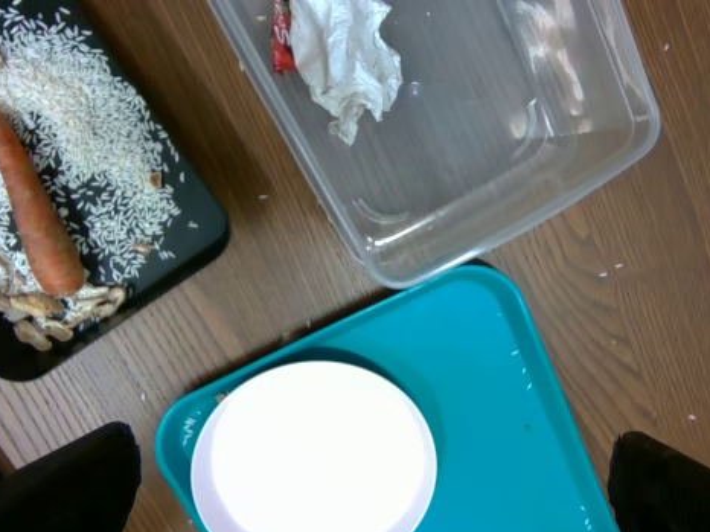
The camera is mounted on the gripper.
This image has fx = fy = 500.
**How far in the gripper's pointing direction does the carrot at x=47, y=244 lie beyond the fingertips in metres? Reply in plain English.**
The approach depth from the fingertips to the carrot is about 0.217m.

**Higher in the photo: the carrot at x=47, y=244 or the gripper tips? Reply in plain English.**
In the photo, the carrot at x=47, y=244 appears higher than the gripper tips.

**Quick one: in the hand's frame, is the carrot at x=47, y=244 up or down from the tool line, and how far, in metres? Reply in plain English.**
The up/down move of the end effector in its own frame that lines it up with the carrot at x=47, y=244 is 0.047m down.

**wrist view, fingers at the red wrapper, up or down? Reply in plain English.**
As shown by the wrist cam, the gripper reaches the red wrapper in aim by moving up.

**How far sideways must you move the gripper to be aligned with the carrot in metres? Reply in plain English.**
The side-to-side move that centers the gripper on the carrot is 0.209m left.

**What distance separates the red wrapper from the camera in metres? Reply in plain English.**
In this image, the depth of the red wrapper is roughly 0.321m.

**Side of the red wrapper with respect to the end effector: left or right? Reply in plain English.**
For alignment with the red wrapper, the direction of travel is left.

